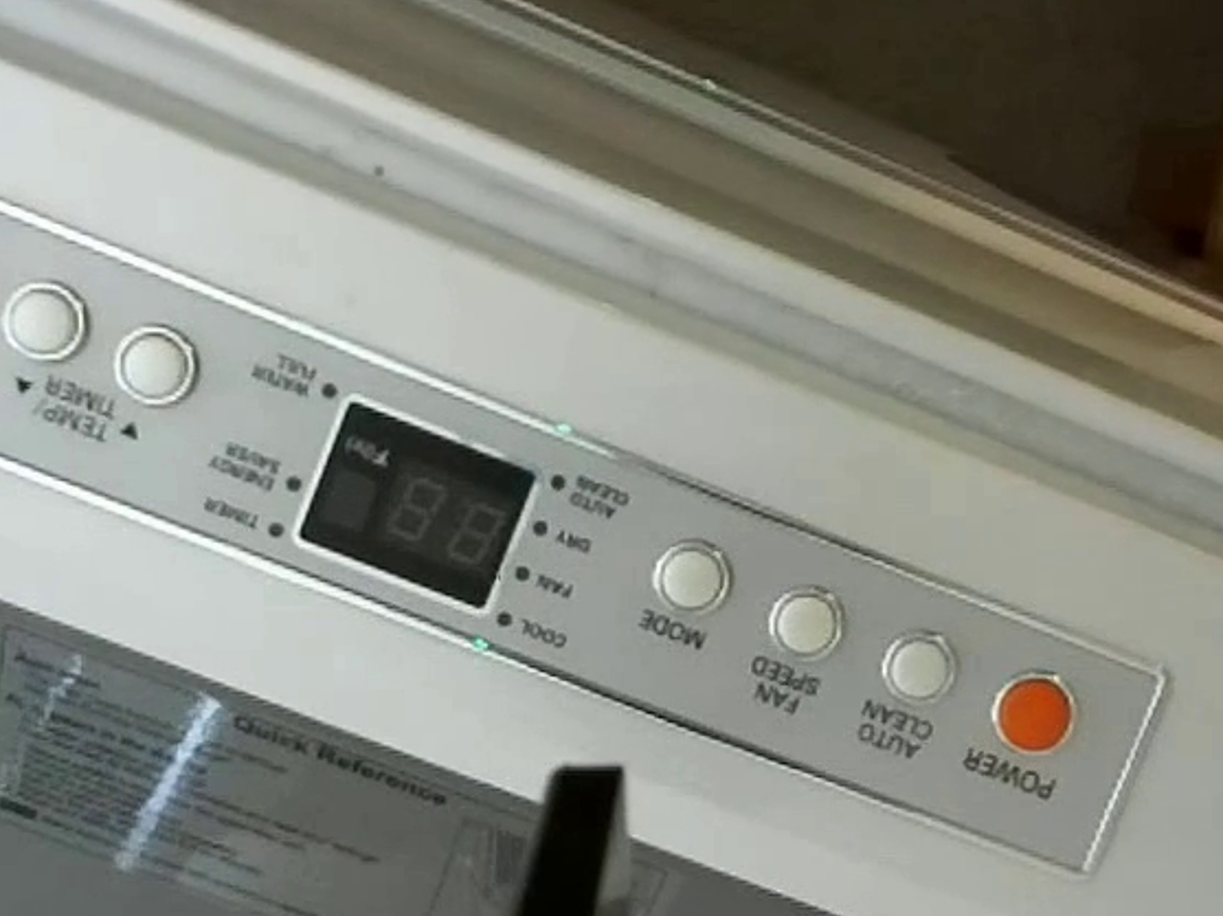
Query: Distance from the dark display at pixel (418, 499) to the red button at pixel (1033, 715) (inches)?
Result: around 5.4 inches
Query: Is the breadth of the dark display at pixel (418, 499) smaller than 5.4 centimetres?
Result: yes
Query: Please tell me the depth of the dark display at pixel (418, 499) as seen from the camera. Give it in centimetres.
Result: around 33.1 centimetres
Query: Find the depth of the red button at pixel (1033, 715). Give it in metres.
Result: around 0.345 metres
